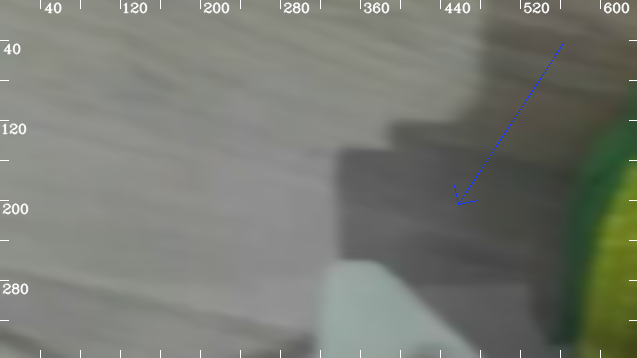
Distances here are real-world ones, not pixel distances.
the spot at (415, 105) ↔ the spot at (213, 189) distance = 6 centimeters
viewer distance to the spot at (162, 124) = 20 centimeters
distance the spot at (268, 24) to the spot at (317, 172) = 4 centimeters
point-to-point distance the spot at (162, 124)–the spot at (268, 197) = 3 centimeters
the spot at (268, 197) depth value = 20 centimeters
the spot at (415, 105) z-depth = 18 centimeters
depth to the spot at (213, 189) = 20 centimeters
